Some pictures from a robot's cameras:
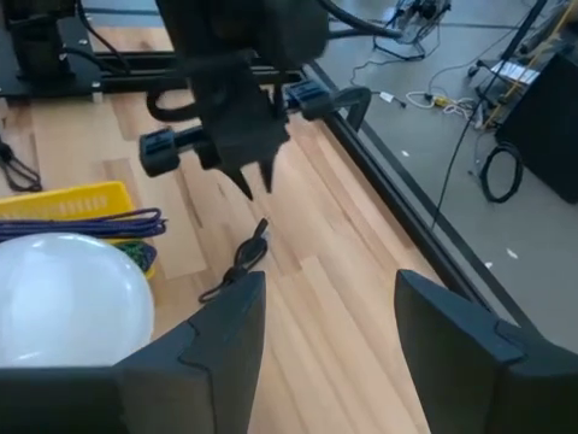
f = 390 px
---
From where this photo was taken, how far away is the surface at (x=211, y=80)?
Somewhere near 0.304 m.
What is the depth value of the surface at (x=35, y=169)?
Maybe 0.431 m.
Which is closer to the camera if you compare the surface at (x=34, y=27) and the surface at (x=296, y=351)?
the surface at (x=296, y=351)
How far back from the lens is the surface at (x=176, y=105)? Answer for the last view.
It's about 0.559 m away.
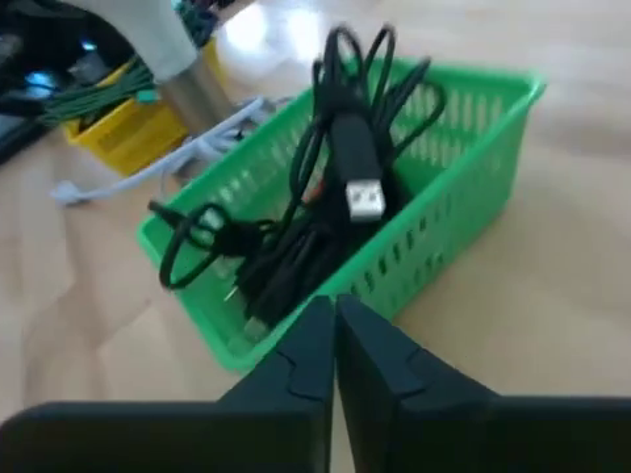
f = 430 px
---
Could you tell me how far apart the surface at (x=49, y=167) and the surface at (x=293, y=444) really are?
Best guess: 0.582 m.
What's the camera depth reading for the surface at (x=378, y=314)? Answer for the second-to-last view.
It's 0.409 m away.
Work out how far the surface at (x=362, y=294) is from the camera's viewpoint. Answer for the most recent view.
Looks like 0.151 m.
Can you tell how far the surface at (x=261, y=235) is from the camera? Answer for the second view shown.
It's roughly 0.193 m from the lens.
